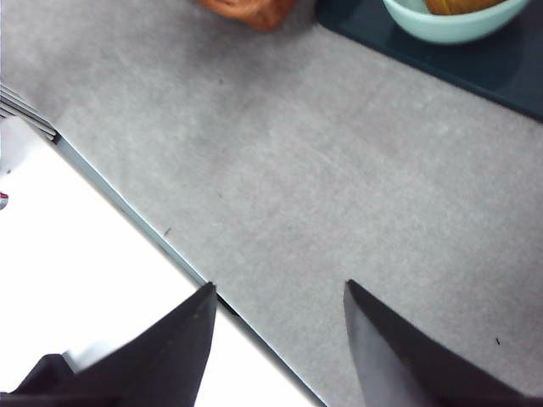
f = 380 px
Operator: Work out how far left or right the brown wicker basket located at (263, 14) is from the claw. Reply in plain English.
Robot: 0.6 inches left, roughly.
Operator: Tell me the along-axis distance from the gripper's tips to the bowl located at (456, 29). Reply in plain English.
Robot: Close to 7.6 inches.
Operator: What vertical correction in the tool frame aligns the tool tip with the brown wicker basket located at (263, 14)? Reply in plain English.
Robot: Estimate: 4.1 inches up.
Operator: the move, not forward, that aims the claw at the bowl located at (456, 29)? Reply in plain English.
Robot: Roughly 4.9 inches right and 3.5 inches up.
